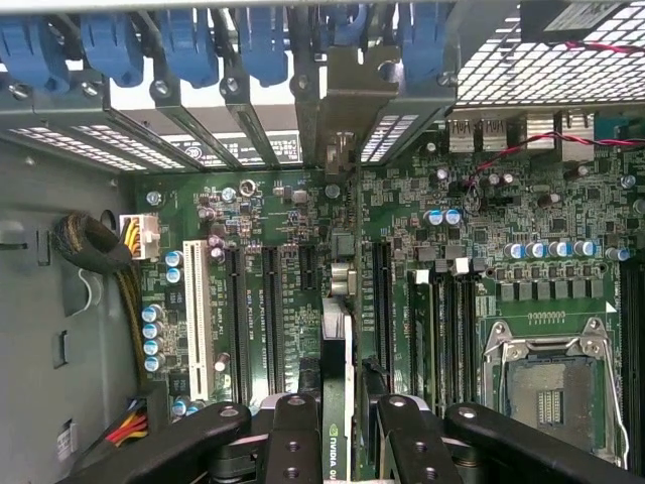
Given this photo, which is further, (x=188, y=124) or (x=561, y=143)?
(x=561, y=143)

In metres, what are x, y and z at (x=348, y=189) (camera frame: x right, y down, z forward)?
(0.015, -0.033, 0.225)

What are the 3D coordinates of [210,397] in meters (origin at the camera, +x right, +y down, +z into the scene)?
(-0.062, 0.085, 0.221)

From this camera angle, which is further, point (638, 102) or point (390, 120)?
point (638, 102)

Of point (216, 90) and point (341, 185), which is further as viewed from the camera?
point (341, 185)

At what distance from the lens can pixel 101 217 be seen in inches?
7.82

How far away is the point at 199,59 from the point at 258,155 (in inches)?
3.62

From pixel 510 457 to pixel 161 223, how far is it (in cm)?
19.8

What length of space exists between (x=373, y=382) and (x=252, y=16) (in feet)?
0.366

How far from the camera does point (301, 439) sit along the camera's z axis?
0.287ft

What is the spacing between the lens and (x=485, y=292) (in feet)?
0.742

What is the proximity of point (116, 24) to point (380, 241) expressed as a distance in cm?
16.1

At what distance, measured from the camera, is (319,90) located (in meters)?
0.116

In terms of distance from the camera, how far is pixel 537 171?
0.738 feet

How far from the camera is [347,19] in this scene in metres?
0.101

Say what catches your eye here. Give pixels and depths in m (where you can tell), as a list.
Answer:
- gpu [338,334]
- motherboard [485,262]: 0.226 m

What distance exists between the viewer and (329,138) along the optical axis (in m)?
0.156

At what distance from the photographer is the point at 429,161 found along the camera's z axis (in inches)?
8.82
